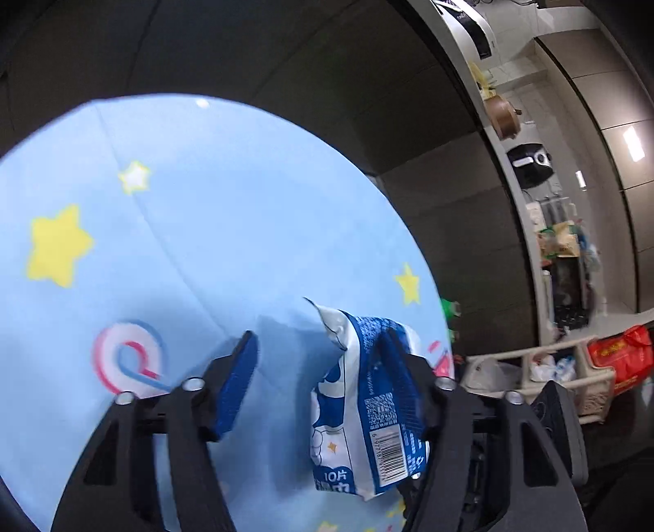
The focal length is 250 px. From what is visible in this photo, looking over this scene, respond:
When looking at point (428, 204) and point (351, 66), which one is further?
point (428, 204)

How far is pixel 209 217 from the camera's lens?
126mm

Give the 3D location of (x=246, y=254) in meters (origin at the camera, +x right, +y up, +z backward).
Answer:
(-0.042, 0.012, -0.138)

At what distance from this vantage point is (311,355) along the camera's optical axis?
156 millimetres

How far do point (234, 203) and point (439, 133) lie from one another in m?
1.222

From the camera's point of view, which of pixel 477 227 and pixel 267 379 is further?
pixel 477 227

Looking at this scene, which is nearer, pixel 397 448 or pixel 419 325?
pixel 397 448

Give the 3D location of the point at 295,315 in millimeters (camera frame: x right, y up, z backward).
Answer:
(-16, -25, -155)

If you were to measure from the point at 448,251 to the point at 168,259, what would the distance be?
136.9cm

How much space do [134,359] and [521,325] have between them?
4.825 ft

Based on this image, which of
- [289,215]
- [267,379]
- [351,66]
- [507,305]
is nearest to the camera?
[267,379]

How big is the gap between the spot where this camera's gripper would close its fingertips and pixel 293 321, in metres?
0.028

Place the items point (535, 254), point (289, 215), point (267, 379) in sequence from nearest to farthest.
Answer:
point (267, 379) → point (289, 215) → point (535, 254)

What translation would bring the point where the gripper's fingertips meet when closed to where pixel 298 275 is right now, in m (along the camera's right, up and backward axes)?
(-0.014, 0.035, -0.032)

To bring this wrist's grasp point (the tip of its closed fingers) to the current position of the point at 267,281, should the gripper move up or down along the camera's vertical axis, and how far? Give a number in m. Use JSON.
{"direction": "up", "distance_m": 0.031}

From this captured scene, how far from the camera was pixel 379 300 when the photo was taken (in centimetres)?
21.8

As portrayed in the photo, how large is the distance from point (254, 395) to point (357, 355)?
61 millimetres

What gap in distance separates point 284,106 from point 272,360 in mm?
718

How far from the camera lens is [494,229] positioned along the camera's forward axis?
3.380ft

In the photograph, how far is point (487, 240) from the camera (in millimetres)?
1067

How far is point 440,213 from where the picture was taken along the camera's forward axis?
1.222 meters

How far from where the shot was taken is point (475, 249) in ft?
3.687

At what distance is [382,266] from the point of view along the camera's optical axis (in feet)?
0.759

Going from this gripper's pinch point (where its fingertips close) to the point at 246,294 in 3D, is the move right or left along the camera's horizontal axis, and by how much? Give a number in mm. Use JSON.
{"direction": "left", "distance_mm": 41}

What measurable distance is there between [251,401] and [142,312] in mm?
74

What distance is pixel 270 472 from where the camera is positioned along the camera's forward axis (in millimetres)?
114

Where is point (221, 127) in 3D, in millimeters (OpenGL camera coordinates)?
(-67, 99, -138)
